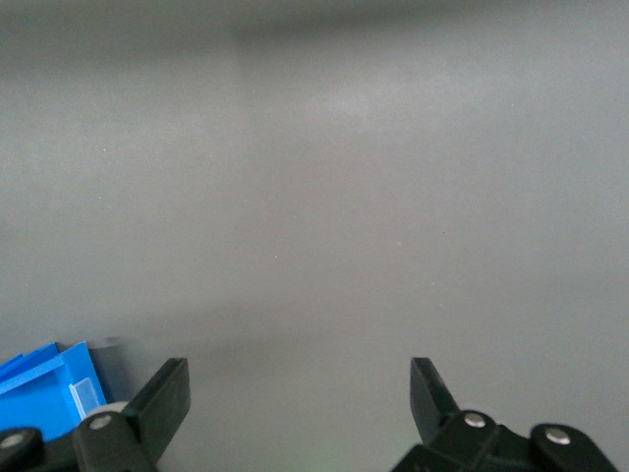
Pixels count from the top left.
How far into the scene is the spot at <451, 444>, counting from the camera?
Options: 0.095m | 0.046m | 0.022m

0.095m

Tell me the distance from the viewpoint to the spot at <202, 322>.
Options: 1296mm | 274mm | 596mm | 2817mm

596mm

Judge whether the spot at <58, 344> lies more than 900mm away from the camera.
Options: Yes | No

No

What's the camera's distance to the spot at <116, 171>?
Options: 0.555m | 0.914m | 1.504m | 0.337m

0.555m

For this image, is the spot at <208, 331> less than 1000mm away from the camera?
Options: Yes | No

Yes

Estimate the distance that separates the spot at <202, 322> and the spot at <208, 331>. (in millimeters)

18mm

